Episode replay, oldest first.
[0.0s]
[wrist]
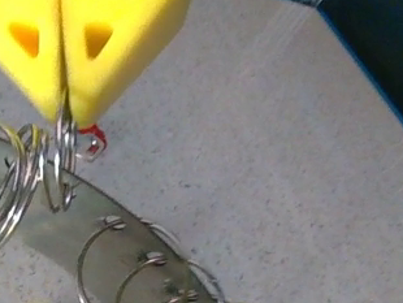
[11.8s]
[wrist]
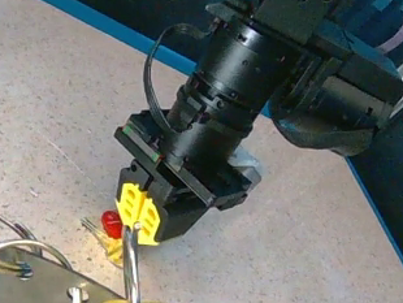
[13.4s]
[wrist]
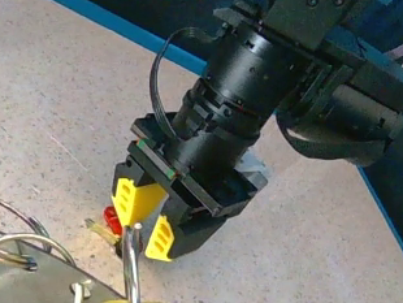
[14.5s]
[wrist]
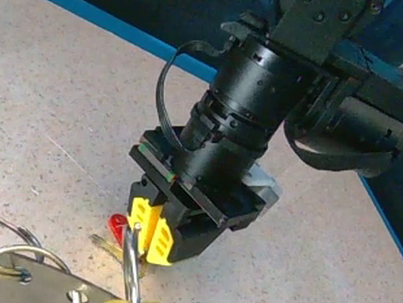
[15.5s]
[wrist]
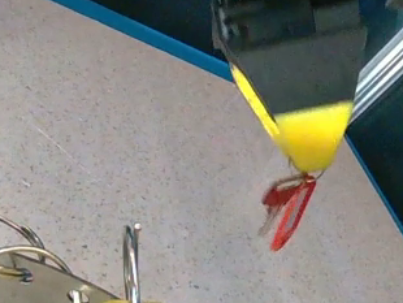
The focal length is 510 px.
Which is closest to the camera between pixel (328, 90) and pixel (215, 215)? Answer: Pixel (328, 90) is in front.
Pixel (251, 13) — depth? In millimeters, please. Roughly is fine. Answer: 238 mm.
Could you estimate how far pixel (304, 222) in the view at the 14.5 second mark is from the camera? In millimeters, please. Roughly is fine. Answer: Pixel (304, 222) in the view at the 14.5 second mark sits about 659 mm away.
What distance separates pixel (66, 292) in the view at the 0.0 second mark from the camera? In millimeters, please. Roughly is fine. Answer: Somewhere near 314 mm.
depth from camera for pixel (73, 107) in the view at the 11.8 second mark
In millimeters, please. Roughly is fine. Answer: Pixel (73, 107) in the view at the 11.8 second mark sits about 520 mm away.
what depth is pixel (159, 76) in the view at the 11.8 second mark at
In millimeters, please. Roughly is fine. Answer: The camera is 696 mm from pixel (159, 76) in the view at the 11.8 second mark.
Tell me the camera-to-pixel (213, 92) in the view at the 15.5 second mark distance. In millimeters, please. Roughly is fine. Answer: Somewhere near 734 mm.
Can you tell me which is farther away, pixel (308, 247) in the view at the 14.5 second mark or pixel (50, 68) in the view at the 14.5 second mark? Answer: Pixel (308, 247) in the view at the 14.5 second mark is farther.
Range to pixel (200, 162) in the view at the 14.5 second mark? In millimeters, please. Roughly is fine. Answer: I'd say 354 mm.
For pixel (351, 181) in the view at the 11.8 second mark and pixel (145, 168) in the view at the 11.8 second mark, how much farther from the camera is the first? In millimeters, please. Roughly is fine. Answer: Roughly 497 mm farther from the camera.
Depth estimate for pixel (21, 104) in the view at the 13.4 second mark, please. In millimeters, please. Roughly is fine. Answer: I'd estimate 460 mm.
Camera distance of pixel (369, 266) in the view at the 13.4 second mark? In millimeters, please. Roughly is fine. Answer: Close to 682 mm.
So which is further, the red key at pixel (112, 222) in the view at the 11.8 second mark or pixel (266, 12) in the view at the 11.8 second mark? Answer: That would be the red key at pixel (112, 222) in the view at the 11.8 second mark.
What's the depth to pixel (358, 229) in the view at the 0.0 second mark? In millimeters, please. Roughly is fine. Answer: About 522 mm.
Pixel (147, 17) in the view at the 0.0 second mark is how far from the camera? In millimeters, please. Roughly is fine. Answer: That's 84 mm.
